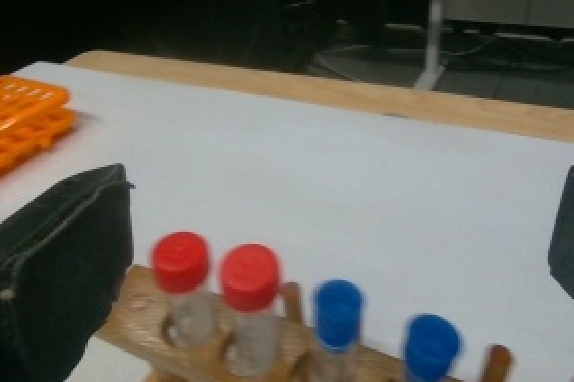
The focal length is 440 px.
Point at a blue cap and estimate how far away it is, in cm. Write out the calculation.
Pixel: (338, 297)
Edges: (339, 281), (339, 350)
Span in pixels = 350 - 281 = 69 px
Physical span: about 2.1 cm
Depth = focal length * physical span / span in pixels = 440 * 2.1 / 69 = 13.4 cm
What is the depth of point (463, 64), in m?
1.840
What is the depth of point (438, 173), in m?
0.374
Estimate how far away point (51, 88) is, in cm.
47.5
